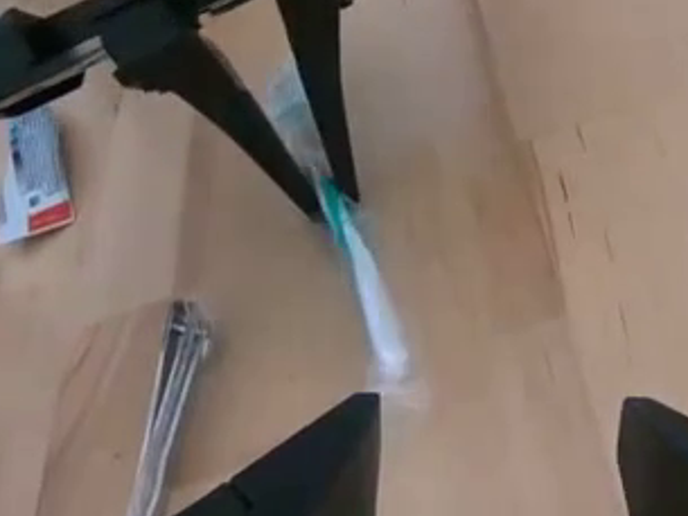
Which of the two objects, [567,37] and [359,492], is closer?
[359,492]

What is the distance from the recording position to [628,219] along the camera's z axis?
0.213 metres

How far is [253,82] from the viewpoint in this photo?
34.8 centimetres

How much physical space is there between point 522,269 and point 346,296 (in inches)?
2.37

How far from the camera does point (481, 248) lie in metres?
0.233

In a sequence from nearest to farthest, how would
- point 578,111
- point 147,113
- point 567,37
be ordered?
point 578,111
point 567,37
point 147,113

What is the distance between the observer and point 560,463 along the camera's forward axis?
18.1 cm

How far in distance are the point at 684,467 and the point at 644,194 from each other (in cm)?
15.6

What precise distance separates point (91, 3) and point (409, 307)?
0.135 meters

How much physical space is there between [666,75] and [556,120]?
1.56 inches

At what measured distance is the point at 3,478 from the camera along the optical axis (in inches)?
10.63

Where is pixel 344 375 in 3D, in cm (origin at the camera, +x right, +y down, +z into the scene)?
(0.1, 3.6, 22.8)

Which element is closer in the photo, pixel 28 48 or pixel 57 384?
pixel 28 48

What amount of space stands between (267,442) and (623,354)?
0.359 ft

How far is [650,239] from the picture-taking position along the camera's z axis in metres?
0.206

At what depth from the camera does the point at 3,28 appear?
22.6 cm

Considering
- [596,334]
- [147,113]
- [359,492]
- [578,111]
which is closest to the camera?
[359,492]

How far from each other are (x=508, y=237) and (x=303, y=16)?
0.307 ft

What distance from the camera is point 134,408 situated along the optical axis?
26.1 centimetres

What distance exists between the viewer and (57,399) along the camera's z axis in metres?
0.281

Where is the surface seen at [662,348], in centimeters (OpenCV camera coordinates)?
(8.5, 2.4, 18.5)

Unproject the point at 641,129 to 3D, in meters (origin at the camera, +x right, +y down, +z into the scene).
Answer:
(0.097, -0.042, 0.231)

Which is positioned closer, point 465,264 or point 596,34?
point 465,264
